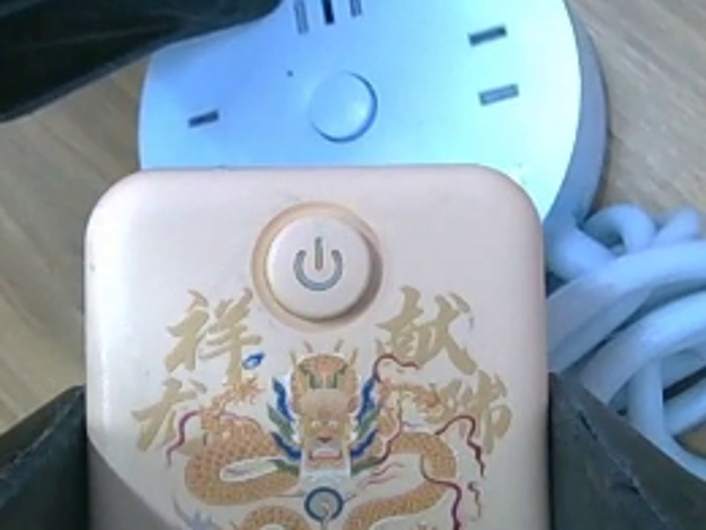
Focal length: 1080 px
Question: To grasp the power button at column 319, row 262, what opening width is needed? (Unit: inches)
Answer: 0.5

